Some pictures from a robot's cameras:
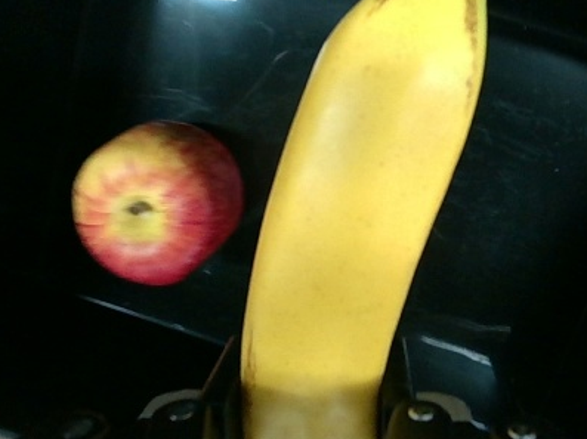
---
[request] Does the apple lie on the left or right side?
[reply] left
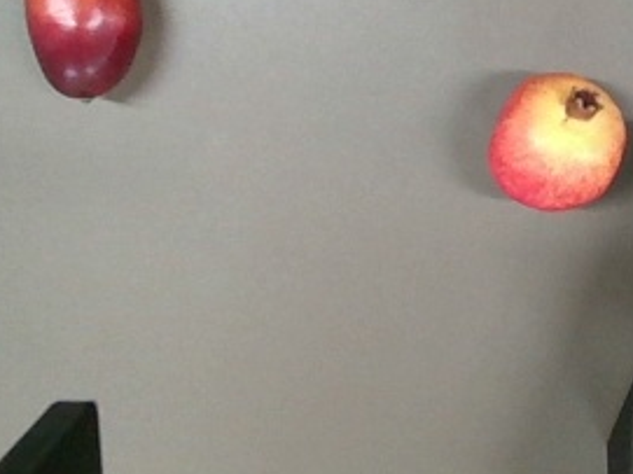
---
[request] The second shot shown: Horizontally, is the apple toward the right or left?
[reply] right
